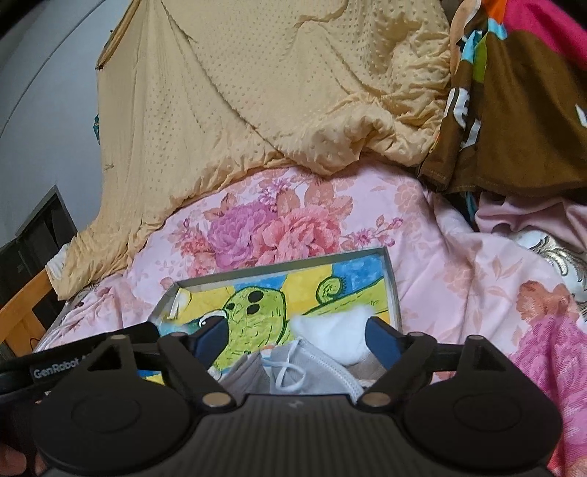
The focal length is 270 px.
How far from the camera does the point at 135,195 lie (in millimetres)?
672

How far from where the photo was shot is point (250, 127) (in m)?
0.54

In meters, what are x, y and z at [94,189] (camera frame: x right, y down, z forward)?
(-0.989, -0.327, 1.038)

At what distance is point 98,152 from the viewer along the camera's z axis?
0.94 meters

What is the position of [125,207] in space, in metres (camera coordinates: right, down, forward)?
(-0.519, -0.148, 0.698)

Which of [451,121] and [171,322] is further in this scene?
[171,322]

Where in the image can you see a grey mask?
(316, 363)

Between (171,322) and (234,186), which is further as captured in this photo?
(234,186)

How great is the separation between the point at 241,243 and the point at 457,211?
0.34 metres

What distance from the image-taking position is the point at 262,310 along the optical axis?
0.36 m

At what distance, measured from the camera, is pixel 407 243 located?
351 mm

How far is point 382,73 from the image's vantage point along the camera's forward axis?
443 millimetres

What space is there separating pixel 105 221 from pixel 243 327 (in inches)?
26.78

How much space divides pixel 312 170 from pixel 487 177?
0.29 metres

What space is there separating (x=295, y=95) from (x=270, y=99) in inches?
2.27

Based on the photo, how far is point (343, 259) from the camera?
1.179 feet

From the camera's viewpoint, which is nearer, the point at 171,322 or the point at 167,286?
the point at 171,322

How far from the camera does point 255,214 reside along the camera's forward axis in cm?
46.4
